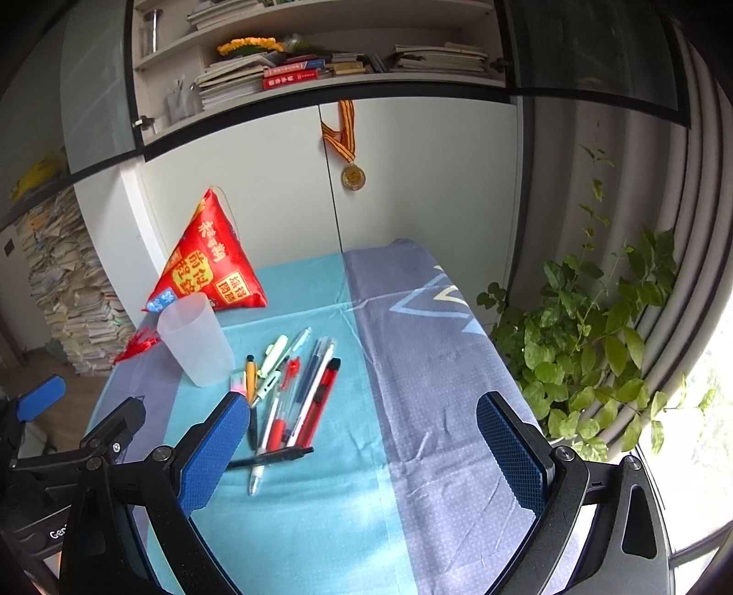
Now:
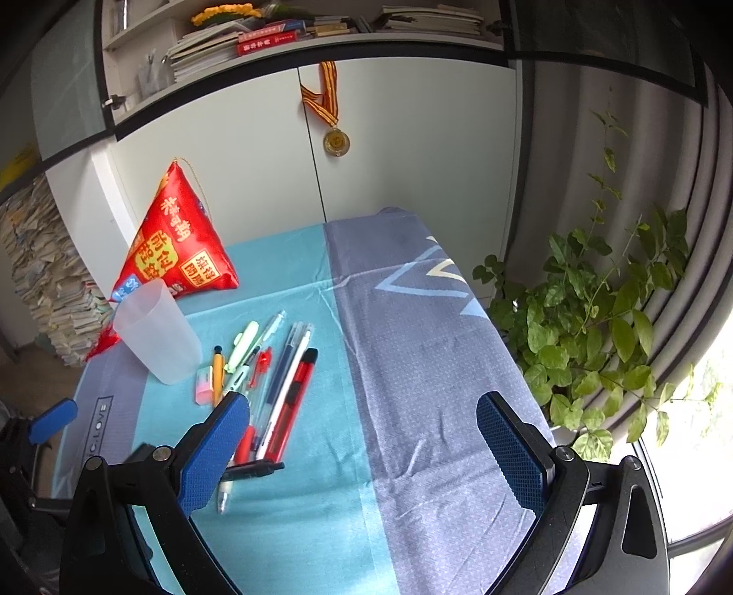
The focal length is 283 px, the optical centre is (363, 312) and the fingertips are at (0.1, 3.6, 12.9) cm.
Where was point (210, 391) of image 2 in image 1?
[244, 392]
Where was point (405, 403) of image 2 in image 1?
[415, 402]
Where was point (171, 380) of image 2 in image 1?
[206, 383]
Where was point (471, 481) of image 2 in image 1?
[470, 464]
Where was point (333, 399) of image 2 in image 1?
[354, 399]
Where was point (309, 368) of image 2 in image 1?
[333, 374]
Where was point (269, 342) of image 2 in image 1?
[297, 352]
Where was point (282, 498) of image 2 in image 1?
[308, 480]
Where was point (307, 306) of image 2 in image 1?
[330, 324]
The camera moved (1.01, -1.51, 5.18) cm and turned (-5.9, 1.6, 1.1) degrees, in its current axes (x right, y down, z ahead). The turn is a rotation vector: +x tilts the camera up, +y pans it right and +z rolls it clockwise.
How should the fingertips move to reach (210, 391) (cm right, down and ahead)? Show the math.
Match in image 1: (244, 392)
Lens distortion: too large to triangulate
Depth by eye ≈ 24.1 cm
Right of the camera ≈ -15.1 cm
Down from the camera ≈ 7.7 cm
Offset = (right, down, depth) − fingertips = (-15.1, 7.7, 24.1) − (0.1, 3.6, 12.9) = (-15.2, 4.1, 11.2) cm
Between the fingers? no
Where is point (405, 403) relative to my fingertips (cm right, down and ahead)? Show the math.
Match in image 1: (415, 402)
Lens distortion: small
Without the rotation = (415, 402) rotated by (5.9, -1.6, -1.1) degrees = (407, 370)
Disparity in y = 370 − 403 = -33 px
Pixels from centre = 370 − 312 = 58 px
Depth = (focal length × move down − pixels from centre × move ahead) / disparity = (283 × (-1.51) − 58 × 5.18) / (-33) = (-427.33 − 300.44) / (-33) = -727.77 / (-33) = 22.1 cm
Right of the camera ≈ 3.4 cm
Down from the camera ≈ 7.4 cm
Offset = (right, down, depth) − fingertips = (3.4, 7.4, 22.1) − (0.1, 3.6, 12.9) = (3.3, 3.8, 9.2) cm
Between the fingers? no
